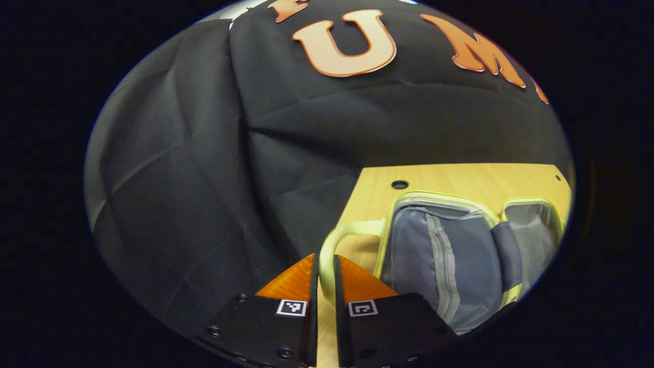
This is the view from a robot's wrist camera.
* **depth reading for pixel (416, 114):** 0.426 m
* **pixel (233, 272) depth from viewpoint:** 0.517 m
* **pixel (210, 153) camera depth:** 0.476 m
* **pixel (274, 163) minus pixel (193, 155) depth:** 0.235 m
